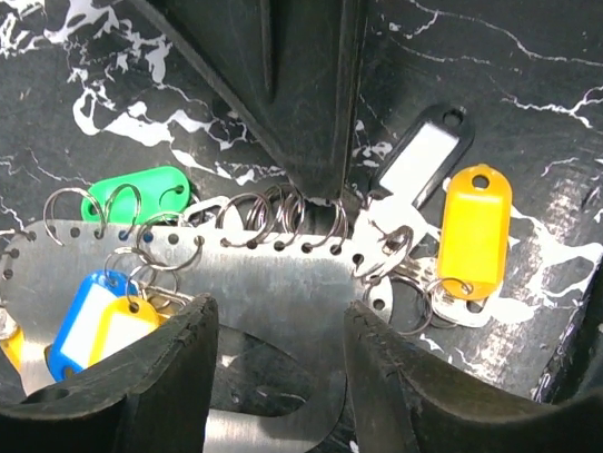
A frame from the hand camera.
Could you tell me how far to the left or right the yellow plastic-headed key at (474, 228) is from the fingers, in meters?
Centering the tool tip on the yellow plastic-headed key at (474, 228) calls for a sideways translation of 0.068 m right.
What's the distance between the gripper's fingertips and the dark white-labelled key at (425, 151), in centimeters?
The dark white-labelled key at (425, 151) sits 8.2 cm from the gripper's fingertips.
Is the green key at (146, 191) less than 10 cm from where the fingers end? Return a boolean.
True
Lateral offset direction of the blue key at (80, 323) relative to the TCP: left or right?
The side of the gripper that the blue key at (80, 323) is on is the left.
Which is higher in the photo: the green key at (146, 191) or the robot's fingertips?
The green key at (146, 191) is higher in the photo.
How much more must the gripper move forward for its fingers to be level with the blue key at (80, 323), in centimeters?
Looking down the gripper's axis, the fingertips are behind the blue key at (80, 323) by 0.8 cm.
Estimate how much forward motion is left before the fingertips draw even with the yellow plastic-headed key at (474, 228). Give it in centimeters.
The approach depth from the fingertips to the yellow plastic-headed key at (474, 228) is about 3.0 cm.
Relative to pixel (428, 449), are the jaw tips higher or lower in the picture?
In the picture, the jaw tips appear higher than pixel (428, 449).
